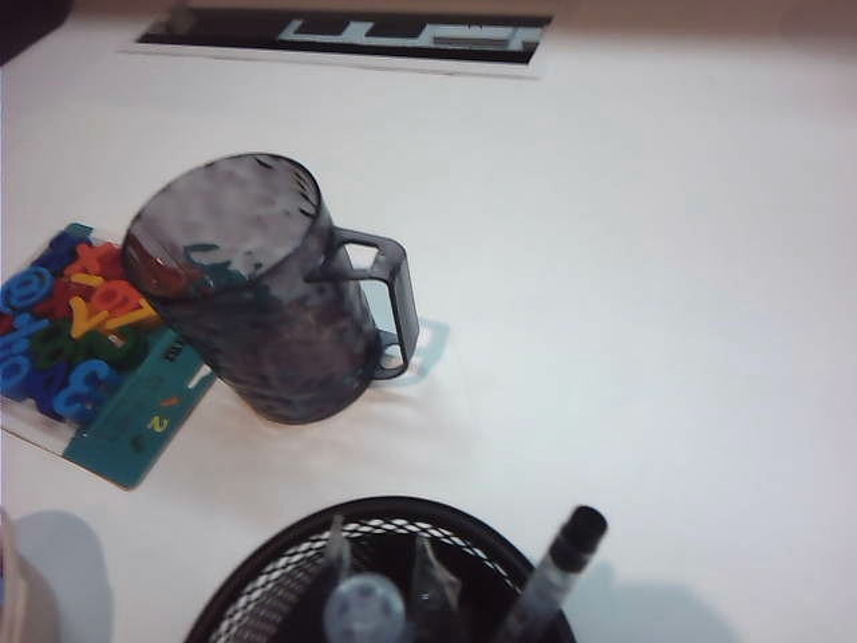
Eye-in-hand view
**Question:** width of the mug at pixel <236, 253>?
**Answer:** ~0.074 m

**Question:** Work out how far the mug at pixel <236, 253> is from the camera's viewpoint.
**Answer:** ~0.278 m

